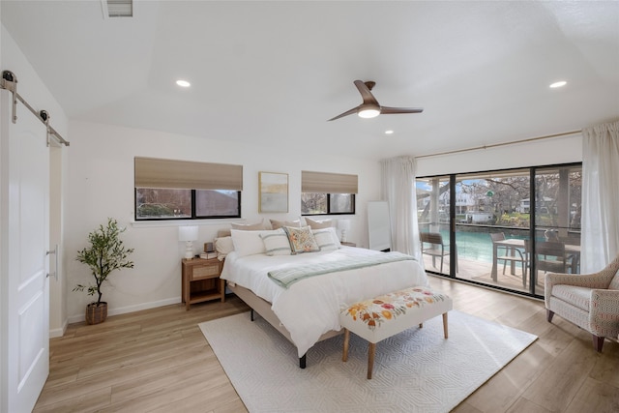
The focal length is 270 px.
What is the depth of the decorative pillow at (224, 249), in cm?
370.5
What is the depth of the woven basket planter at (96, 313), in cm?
299.8
